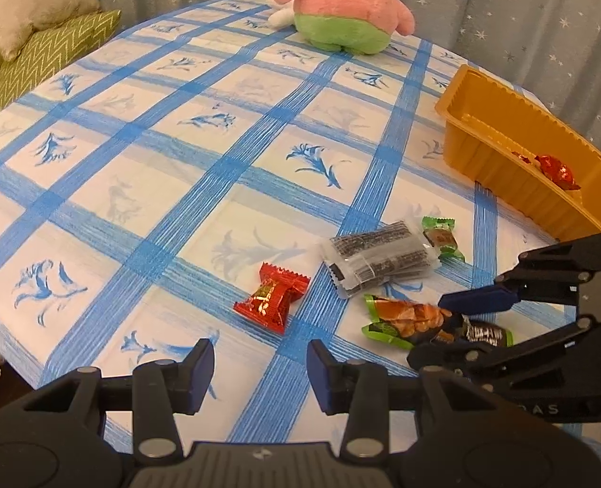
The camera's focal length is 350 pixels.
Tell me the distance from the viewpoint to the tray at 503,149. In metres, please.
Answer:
0.291 metres.
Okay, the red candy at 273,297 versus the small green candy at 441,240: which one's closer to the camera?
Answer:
The red candy.
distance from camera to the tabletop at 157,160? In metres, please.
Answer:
0.293 metres.
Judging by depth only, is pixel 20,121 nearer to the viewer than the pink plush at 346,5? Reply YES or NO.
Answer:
YES.
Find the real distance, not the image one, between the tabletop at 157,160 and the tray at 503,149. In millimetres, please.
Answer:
323 millimetres.
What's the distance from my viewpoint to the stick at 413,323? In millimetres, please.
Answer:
212 millimetres.
